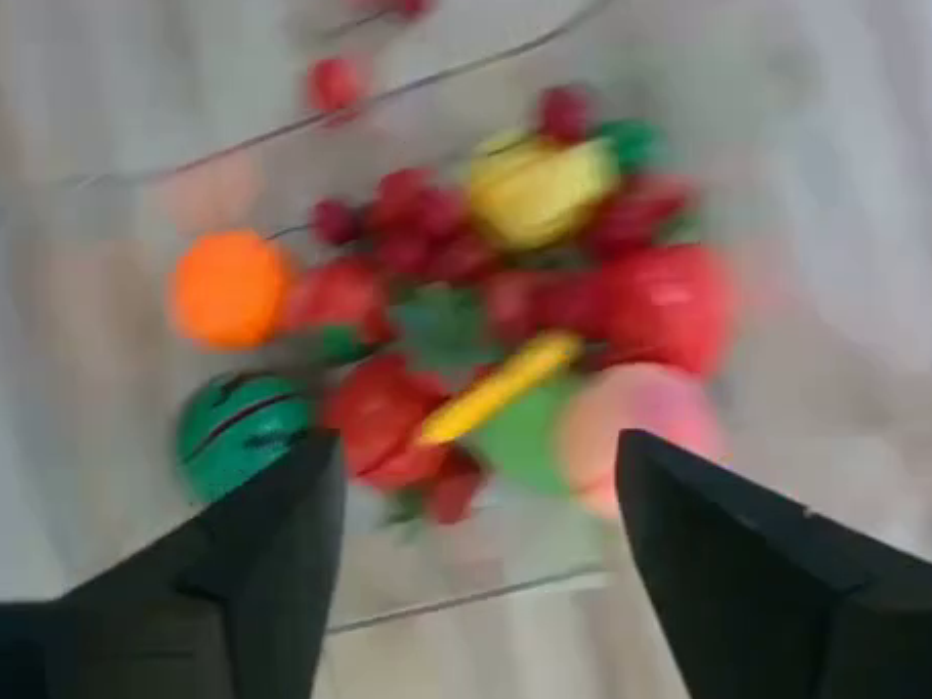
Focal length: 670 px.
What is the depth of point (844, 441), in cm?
28.1
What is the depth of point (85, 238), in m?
0.322
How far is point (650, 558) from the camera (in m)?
0.093
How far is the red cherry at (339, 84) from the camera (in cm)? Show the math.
Real size ≈ 2.5 cm
Edge pixels: (308, 84), (365, 84)
Size in pixels = 365 − 308 = 57 px
Distance from the camera = focal length × real size / size in pixels = 670 × 2.5 / 57 = 29.4 cm
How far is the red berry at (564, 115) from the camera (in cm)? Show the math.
Real size ≈ 1.9 cm
Edge pixels: (564, 87), (564, 142)
Size in pixels = 142 − 87 = 55 px
Distance from the camera = focal length × real size / size in pixels = 670 × 1.9 / 55 = 23.1 cm
